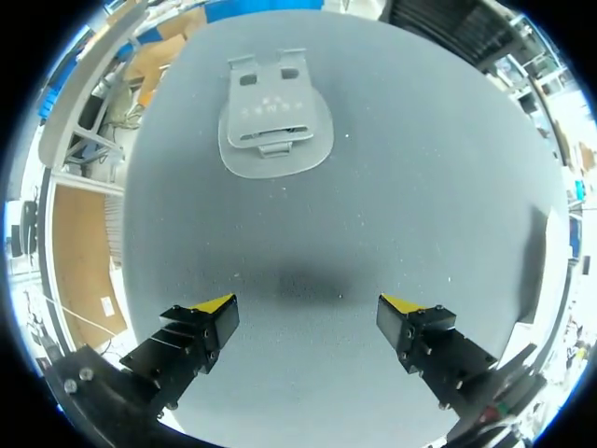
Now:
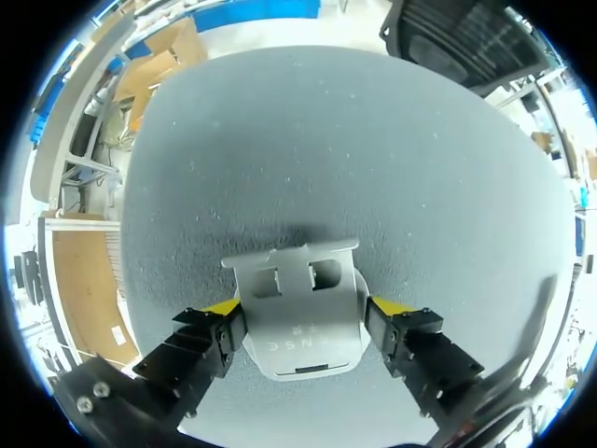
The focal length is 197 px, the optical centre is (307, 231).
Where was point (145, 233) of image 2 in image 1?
[173, 94]
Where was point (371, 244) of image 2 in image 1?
[339, 85]
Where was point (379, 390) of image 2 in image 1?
[370, 232]
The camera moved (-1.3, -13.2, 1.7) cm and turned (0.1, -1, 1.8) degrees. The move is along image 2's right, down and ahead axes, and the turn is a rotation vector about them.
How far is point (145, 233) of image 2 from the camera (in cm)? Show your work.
Same point in image 1: (173, 94)
Lens distortion: too large to triangulate
Depth ≈ 10.9 cm
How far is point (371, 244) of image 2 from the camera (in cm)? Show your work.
Same point in image 1: (339, 85)
Lens distortion: too large to triangulate
Depth ≈ 11.5 cm
